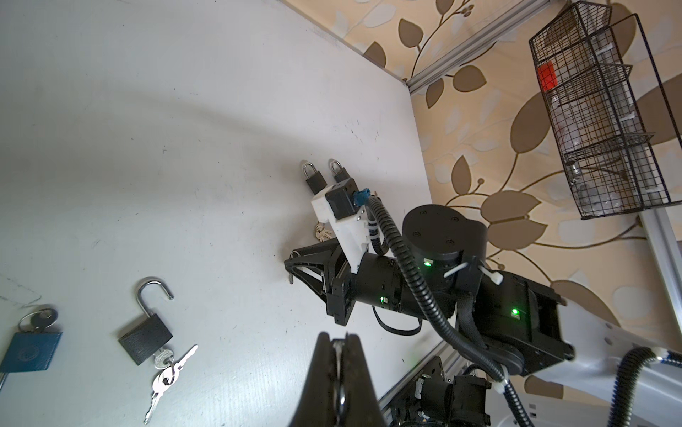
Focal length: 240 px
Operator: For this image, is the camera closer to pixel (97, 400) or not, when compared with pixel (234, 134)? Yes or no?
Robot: Yes
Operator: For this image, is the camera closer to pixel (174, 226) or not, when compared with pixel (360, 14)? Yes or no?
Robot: Yes
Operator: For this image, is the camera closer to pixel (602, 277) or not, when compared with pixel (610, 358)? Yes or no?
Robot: No
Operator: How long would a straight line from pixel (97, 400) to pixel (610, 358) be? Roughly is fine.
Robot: 17 in
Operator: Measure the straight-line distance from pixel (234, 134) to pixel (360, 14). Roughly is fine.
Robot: 17 in
